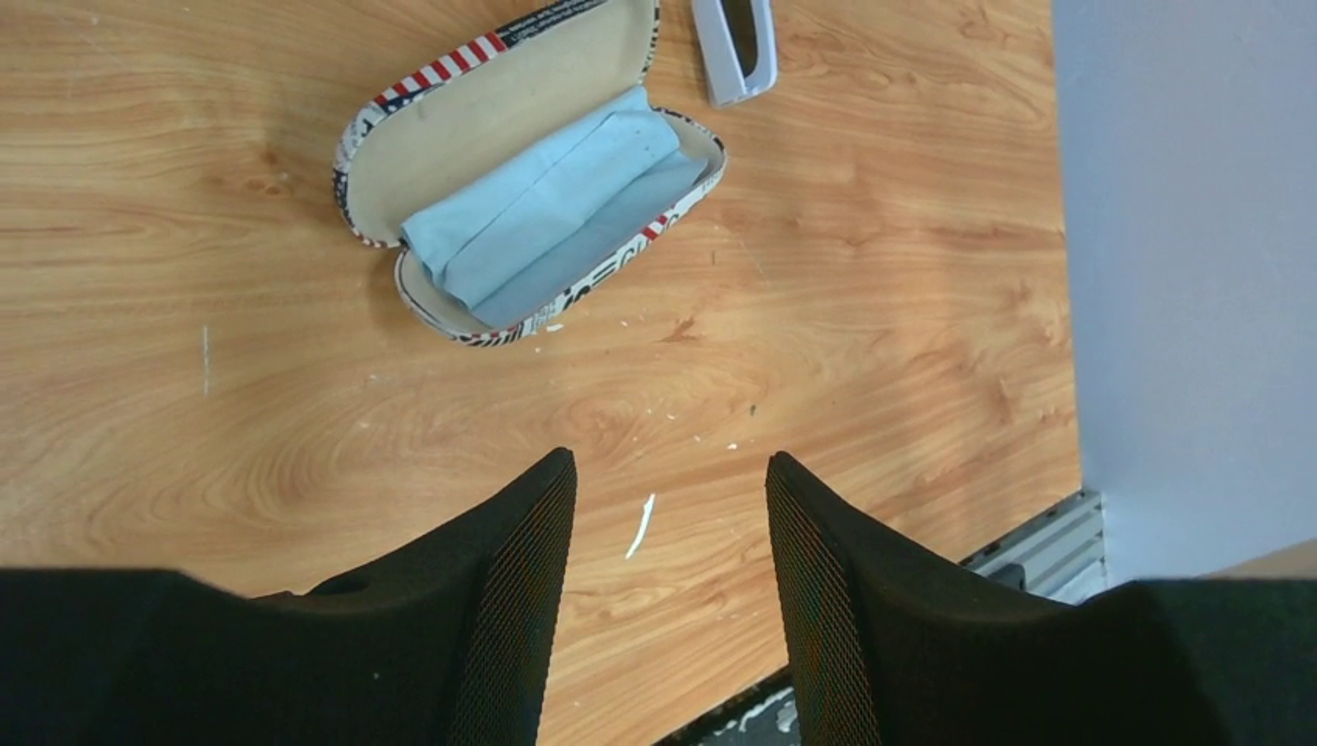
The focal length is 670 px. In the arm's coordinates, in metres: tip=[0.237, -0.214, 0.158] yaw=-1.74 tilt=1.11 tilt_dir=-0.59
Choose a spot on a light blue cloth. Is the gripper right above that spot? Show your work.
Light blue cloth: at (505, 241)
Spot straight below the gripper: (431, 446)
Offset right in the picture ≈ 0.018 m
Offset up in the picture ≈ 0.081 m
Picture right, in the arm's axes = (cos(yaw), sin(yaw)) = (cos(-1.74), sin(-1.74)) = (-0.168, -0.986)
Picture up, in the arm's axes = (-sin(yaw), cos(yaw)) = (0.986, -0.168)
Move = offset right · picture right + offset up · picture up = 0.018 · (-0.168, -0.986) + 0.081 · (0.986, -0.168) = (0.077, -0.031) m
Goal = tip + move = (0.237, -0.214) + (0.077, -0.031) = (0.314, -0.245) m
Distance to move = √(0.077² + (-0.031)²) = 0.083 m
Lined up (within 0.02 m)? 0.083 ≥ 0.02, so no
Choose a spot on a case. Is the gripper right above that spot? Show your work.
Case: at (545, 69)
Spot straight below the gripper: (431, 446)
Offset right in the picture ≈ 0.024 m
Offset up in the picture ≈ 0.147 m
Picture right, in the arm's axes = (cos(yaw), sin(yaw)) = (cos(-1.74), sin(-1.74)) = (-0.168, -0.986)
Picture up, in the arm's axes = (-sin(yaw), cos(yaw)) = (0.986, -0.168)
Move = offset right · picture right + offset up · picture up = 0.024 · (-0.168, -0.986) + 0.147 · (0.986, -0.168) = (0.141, -0.048) m
Goal = tip + move = (0.237, -0.214) + (0.141, -0.048) = (0.378, -0.262) m
Distance to move = √(0.141² + (-0.048)²) = 0.149 m
Lined up (within 0.02 m)? 0.149 ≥ 0.02, so no
